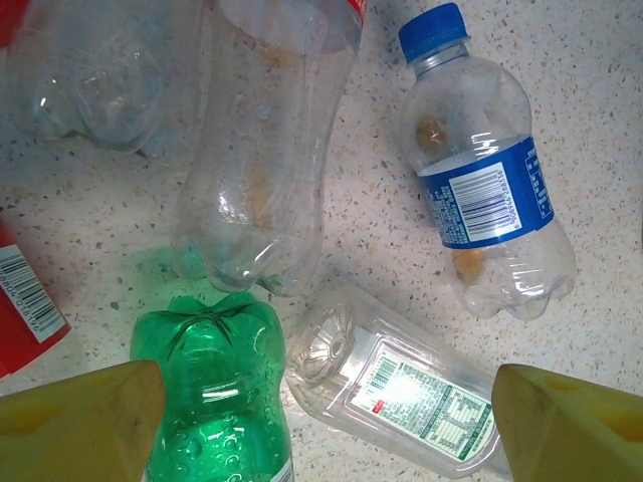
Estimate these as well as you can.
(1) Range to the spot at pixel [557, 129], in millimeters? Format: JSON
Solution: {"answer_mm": 262}
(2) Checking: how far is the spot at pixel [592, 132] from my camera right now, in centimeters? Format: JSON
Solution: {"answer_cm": 27.3}
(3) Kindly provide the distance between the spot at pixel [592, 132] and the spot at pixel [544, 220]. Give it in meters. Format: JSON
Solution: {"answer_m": 0.141}
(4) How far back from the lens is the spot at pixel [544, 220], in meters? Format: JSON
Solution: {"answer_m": 0.184}
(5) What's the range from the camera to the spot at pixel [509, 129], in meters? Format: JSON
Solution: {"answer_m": 0.178}
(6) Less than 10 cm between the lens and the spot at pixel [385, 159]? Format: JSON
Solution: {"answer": false}
